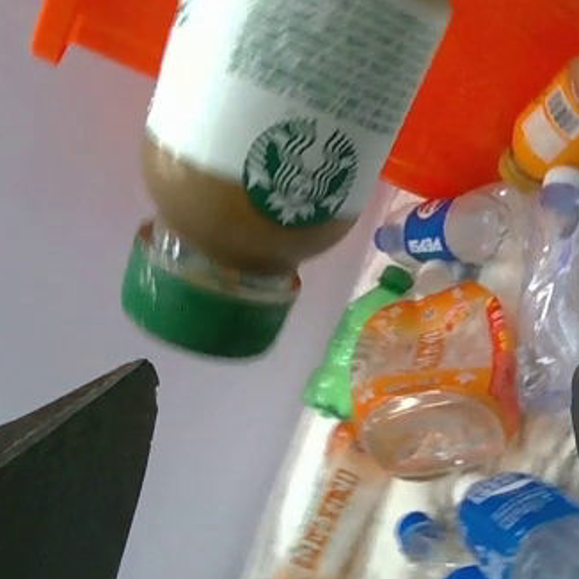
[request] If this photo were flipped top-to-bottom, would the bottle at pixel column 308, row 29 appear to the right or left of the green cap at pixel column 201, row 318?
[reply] Right
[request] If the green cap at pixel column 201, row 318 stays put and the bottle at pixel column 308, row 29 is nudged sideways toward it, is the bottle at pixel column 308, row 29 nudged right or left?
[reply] Left
